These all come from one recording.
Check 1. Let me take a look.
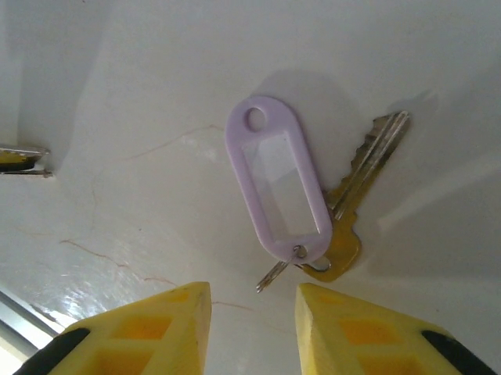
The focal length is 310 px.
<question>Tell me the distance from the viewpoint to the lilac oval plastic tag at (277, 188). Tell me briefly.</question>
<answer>Around 8.9 cm.</answer>
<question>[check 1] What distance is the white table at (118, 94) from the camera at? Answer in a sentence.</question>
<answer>It's roughly 10.1 cm from the lens.</answer>
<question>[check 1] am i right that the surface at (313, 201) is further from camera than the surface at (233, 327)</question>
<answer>No</answer>
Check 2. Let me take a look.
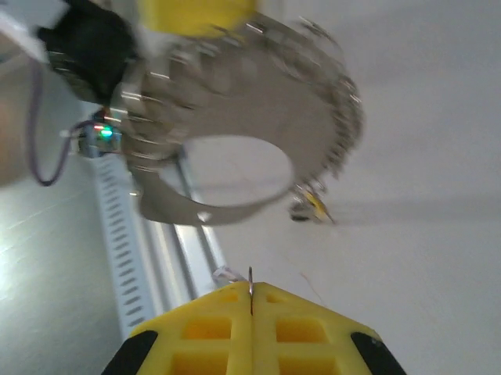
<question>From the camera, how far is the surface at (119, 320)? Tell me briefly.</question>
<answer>Estimated at 32.1 cm.</answer>
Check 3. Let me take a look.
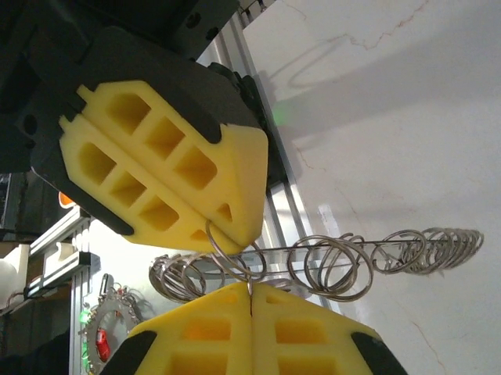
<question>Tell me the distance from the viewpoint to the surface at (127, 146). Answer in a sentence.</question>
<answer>The depth is 8.6 cm.</answer>
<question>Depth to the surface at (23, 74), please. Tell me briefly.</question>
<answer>8.6 cm, roughly.</answer>
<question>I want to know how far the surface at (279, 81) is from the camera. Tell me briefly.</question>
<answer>Maybe 46.1 cm.</answer>
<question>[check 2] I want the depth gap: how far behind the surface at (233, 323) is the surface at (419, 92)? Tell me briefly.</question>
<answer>Around 27.3 cm, I think.</answer>
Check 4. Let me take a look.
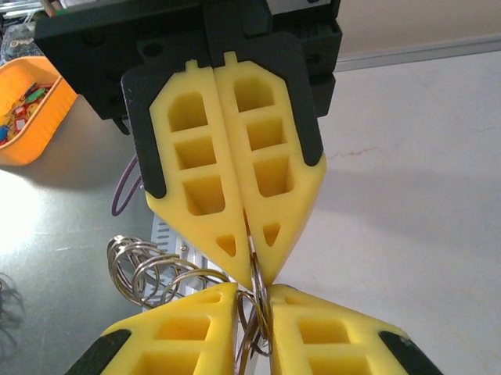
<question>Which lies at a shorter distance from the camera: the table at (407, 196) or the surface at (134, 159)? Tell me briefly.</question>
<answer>Going with the table at (407, 196).</answer>
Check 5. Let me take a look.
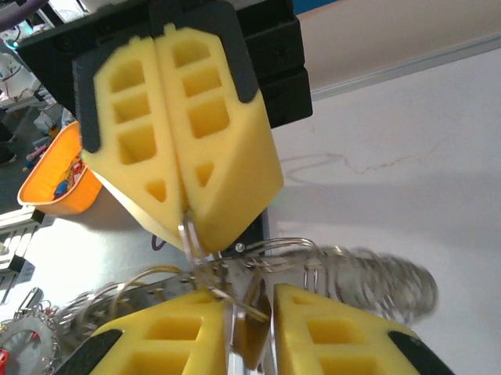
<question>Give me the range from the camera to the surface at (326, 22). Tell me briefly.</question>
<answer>60.0 cm from the camera.</answer>
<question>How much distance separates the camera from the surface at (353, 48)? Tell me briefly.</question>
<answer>About 64.5 cm.</answer>
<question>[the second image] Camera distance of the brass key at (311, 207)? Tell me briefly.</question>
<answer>About 31.8 cm from the camera.</answer>
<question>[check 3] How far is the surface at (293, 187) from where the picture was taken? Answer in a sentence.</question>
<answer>The camera is 40.1 cm from the surface at (293, 187).</answer>
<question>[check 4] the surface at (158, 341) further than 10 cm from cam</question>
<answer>No</answer>
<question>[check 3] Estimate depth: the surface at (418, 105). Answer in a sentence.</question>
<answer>The surface at (418, 105) sits about 33.1 cm away.</answer>
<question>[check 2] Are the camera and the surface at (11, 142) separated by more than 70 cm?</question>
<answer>No</answer>
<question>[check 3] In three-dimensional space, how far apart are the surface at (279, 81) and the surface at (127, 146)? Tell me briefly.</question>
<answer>About 41.2 cm apart.</answer>
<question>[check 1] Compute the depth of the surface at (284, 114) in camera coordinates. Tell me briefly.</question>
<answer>Maybe 8.1 cm.</answer>
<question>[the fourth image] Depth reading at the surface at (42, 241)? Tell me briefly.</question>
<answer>48.2 cm from the camera.</answer>
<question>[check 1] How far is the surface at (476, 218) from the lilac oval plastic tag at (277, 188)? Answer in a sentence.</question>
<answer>It's about 4.9 cm.</answer>
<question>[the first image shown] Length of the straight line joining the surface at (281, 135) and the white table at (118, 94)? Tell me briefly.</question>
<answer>Approximately 5.7 cm.</answer>
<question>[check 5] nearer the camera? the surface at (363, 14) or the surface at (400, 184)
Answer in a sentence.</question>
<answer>That would be the surface at (400, 184).</answer>
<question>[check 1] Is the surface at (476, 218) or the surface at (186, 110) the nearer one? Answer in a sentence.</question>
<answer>It's the surface at (476, 218).</answer>
